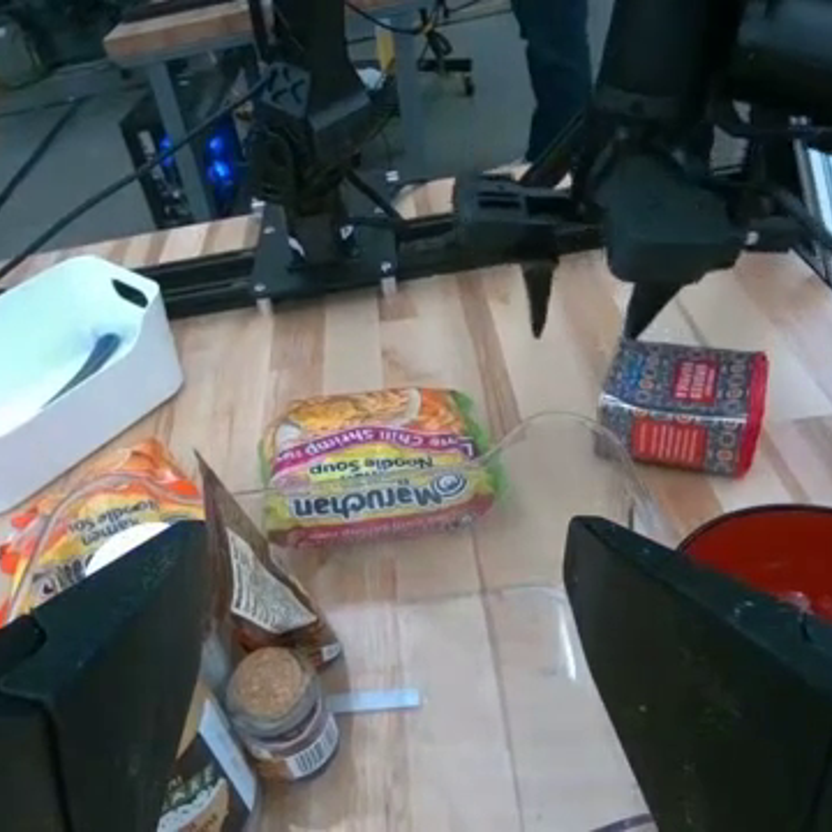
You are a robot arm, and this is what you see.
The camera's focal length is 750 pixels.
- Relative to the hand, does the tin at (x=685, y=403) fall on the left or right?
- Right
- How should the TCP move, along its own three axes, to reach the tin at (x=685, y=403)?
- 7.2 inches to the right, 2.9 inches down, 11.6 inches forward
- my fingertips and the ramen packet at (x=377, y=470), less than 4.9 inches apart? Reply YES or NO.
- NO
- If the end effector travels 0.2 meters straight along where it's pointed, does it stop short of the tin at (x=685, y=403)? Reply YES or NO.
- YES
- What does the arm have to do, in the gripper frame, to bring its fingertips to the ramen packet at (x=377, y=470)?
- 0.6 inches to the right, 4.4 inches down, 11.3 inches forward
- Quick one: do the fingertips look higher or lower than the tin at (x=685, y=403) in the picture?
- Lower
